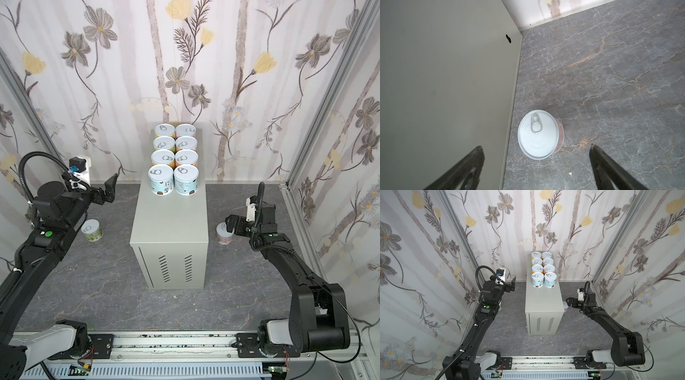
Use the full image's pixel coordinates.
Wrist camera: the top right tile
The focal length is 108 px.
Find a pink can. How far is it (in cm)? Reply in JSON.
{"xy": [538, 134], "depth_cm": 18.6}
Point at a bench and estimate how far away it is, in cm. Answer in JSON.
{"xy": [446, 82], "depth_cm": 15.1}
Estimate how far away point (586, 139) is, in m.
0.208
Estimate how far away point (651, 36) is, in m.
0.228
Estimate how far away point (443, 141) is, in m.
0.143
